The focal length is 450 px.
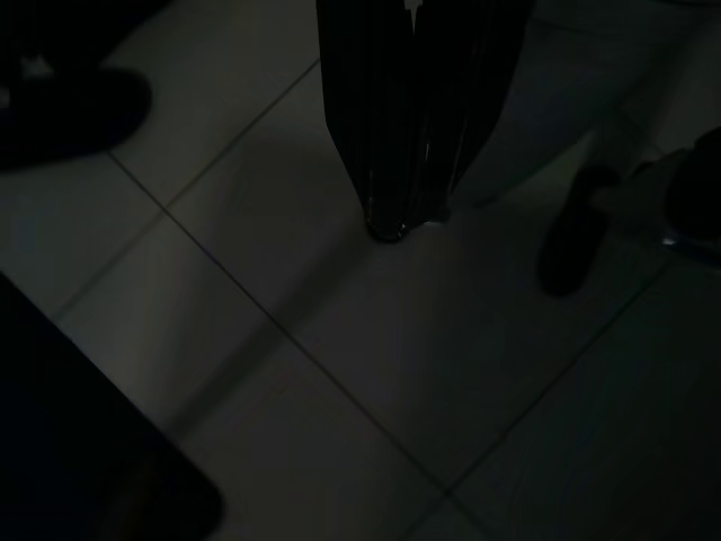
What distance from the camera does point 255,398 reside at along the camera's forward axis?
67.8 centimetres

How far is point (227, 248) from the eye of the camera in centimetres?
68.8

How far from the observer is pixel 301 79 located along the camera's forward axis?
68.8cm

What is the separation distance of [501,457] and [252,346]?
16.07 inches

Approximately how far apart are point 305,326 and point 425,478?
29.0 cm

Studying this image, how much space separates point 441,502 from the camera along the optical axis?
2.183 feet

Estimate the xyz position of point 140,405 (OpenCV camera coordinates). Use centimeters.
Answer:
(-34.3, 19.9, 69.0)

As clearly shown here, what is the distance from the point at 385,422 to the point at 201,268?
1.202 ft

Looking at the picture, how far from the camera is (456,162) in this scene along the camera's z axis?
0.078 m

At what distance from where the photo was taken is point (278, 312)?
2.225 feet

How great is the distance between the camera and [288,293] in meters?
0.678

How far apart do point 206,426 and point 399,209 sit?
2.261 feet

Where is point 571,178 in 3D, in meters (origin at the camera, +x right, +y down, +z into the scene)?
(0.307, -0.144, 0.644)

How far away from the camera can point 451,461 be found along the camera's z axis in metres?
0.663

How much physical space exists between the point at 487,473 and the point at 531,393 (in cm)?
13.6

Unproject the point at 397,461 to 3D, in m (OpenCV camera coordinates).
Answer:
(0.055, 0.276, 0.668)

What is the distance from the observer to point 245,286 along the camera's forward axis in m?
0.683

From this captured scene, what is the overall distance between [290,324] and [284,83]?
372 mm
